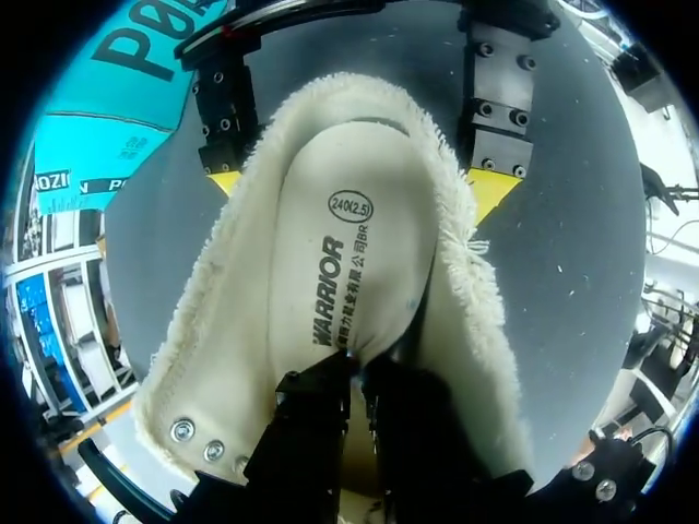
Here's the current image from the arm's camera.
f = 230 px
the insole at (360, 251) distance from lens (meters):
0.09
distance the insole at (360, 251) to the spot at pixel (345, 306) (meters):
0.02
lens-to-spot at pixel (292, 86) distance (meters):
0.10
